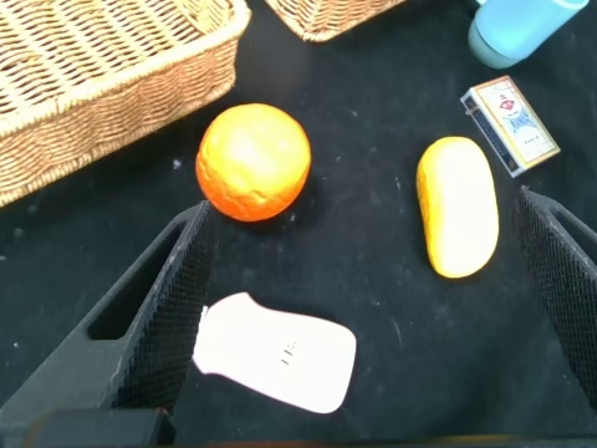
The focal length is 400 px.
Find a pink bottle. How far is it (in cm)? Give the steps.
Location: (274, 352)
Edges: (261, 393), (289, 312)
Span in the image = sqrt((289 - 261)^2 + (393 - 312)^2) = 86 px
Physical span ≈ 4.9 cm
Depth = focal length * physical span / span in the image = 400 * 4.9 / 86 = 22.8 cm
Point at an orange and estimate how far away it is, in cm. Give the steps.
Location: (253, 162)
Edges: (234, 218), (271, 106)
Span in the image = sqrt((271 - 234)^2 + (218 - 106)^2) = 118 px
Physical span ≈ 7.4 cm
Depth = focal length * physical span / span in the image = 400 * 7.4 / 118 = 25.1 cm
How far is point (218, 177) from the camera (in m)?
0.238
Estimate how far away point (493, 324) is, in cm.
32.7
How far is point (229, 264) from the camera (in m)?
0.274
